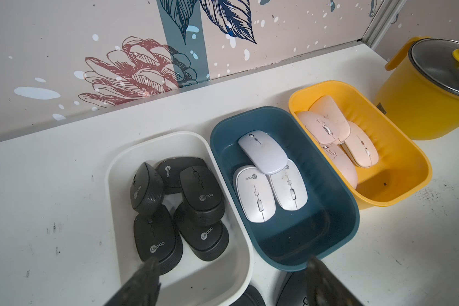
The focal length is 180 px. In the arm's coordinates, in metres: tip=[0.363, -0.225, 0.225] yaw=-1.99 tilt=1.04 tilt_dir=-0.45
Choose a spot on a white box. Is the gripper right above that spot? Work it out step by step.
White box: pixel (206, 280)
Going straight down, the gripper lands at: (225, 277)
Offset right in the picture ≈ -0.027 m
Offset up in the picture ≈ -0.002 m
Picture right, in the arm's axes = (cos(yaw), sin(yaw)) = (cos(-1.99), sin(-1.99)) = (-0.407, -0.913)
Picture up, in the arm's axes = (-sin(yaw), cos(yaw)) = (0.913, -0.407)
Move = offset right · picture right + offset up · picture up = -0.027 · (-0.407, -0.913) + (-0.002) · (0.913, -0.407) = (0.009, 0.025) m
Target = tip + move = (0.363, -0.225) + (0.009, 0.025) = (0.372, -0.200) m
Distance to move = √(0.009² + 0.025²) = 0.027 m
Lined up (within 0.02 m)? 0.027 ≥ 0.02, so no
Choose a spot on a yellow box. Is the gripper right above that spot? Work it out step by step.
Yellow box: pixel (401, 175)
Going straight down, the gripper lands at: (225, 277)
Offset right in the picture ≈ 0.327 m
Offset up in the picture ≈ 0.150 m
Picture right, in the arm's axes = (cos(yaw), sin(yaw)) = (cos(-1.99), sin(-1.99)) = (-0.407, -0.913)
Picture up, in the arm's axes = (-sin(yaw), cos(yaw)) = (0.913, -0.407)
Move = offset right · picture right + offset up · picture up = 0.327 · (-0.407, -0.913) + 0.150 · (0.913, -0.407) = (0.004, -0.360) m
Target = tip + move = (0.363, -0.225) + (0.004, -0.360) = (0.367, -0.585) m
Distance to move = √(0.004² + (-0.360)²) = 0.360 m
Lined up (within 0.02 m)? 0.360 ≥ 0.02, so no
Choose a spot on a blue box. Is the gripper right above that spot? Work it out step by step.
Blue box: pixel (339, 226)
Going straight down, the gripper lands at: (225, 277)
Offset right in the picture ≈ 0.175 m
Offset up in the picture ≈ 0.062 m
Picture right, in the arm's axes = (cos(yaw), sin(yaw)) = (cos(-1.99), sin(-1.99)) = (-0.407, -0.913)
Picture up, in the arm's axes = (-sin(yaw), cos(yaw)) = (0.913, -0.407)
Move = offset right · picture right + offset up · picture up = 0.175 · (-0.407, -0.913) + 0.062 · (0.913, -0.407) = (-0.015, -0.185) m
Target = tip + move = (0.363, -0.225) + (-0.015, -0.185) = (0.348, -0.410) m
Distance to move = √((-0.015)² + (-0.185)²) = 0.186 m
Lined up (within 0.02 m)? 0.186 ≥ 0.02, so no
